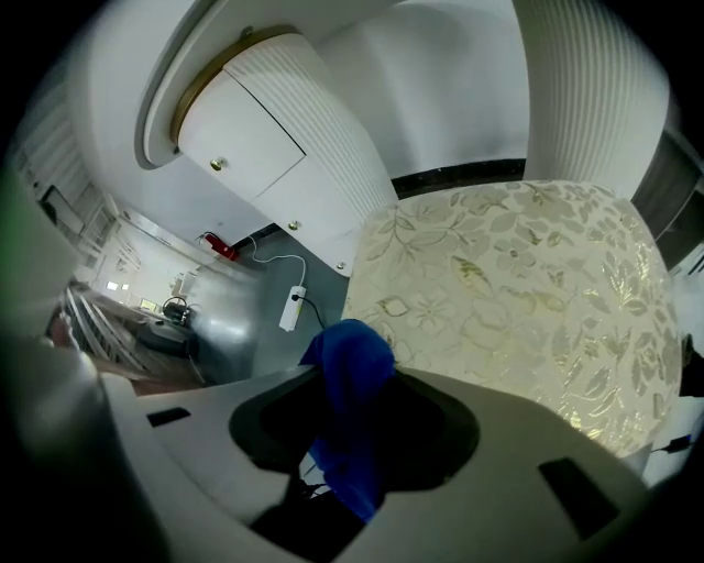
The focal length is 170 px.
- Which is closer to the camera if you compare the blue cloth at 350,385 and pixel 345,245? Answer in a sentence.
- Measured from the camera, the closer of the blue cloth at 350,385 and pixel 345,245 is the blue cloth at 350,385.
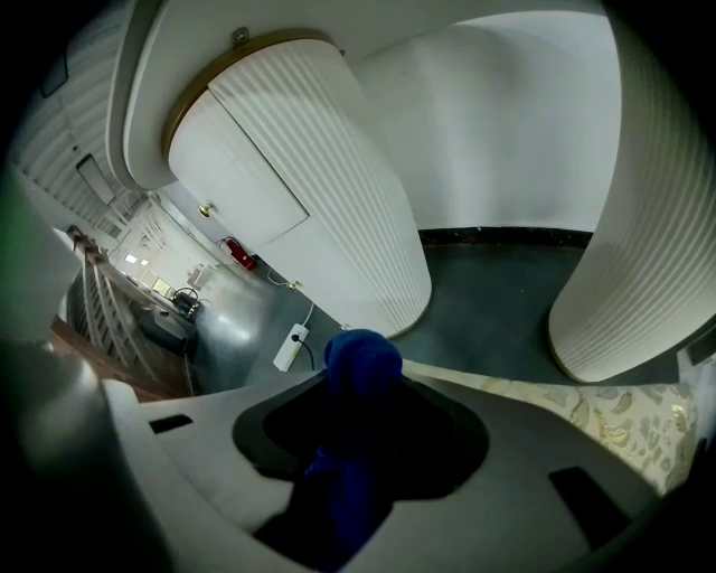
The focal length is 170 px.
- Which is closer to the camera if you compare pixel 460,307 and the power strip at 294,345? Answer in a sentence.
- Measured from the camera, the closer of pixel 460,307 and the power strip at 294,345 is pixel 460,307.
